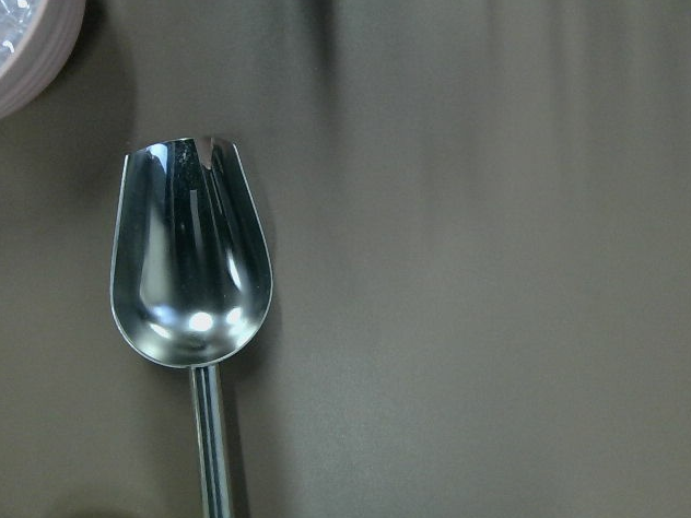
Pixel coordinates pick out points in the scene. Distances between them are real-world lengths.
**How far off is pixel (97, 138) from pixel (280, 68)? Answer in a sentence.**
The direct distance between pixel (280, 68) and pixel (97, 138) works out to 5.2 inches.

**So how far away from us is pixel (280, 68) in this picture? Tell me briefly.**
The range from the camera to pixel (280, 68) is 13.4 inches.

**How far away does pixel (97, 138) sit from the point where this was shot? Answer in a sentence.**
The estimated depth of pixel (97, 138) from the camera is 13.4 inches.

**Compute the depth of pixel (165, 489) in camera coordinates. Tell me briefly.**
The camera sees pixel (165, 489) at a depth of 13.9 inches.

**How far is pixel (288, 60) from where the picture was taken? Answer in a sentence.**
In this image, the depth of pixel (288, 60) is roughly 13.4 inches.

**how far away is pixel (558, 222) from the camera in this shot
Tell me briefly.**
The picture puts pixel (558, 222) at a depth of 13.8 inches.

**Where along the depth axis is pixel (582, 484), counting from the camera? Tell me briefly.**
The depth of pixel (582, 484) is 14.3 inches.

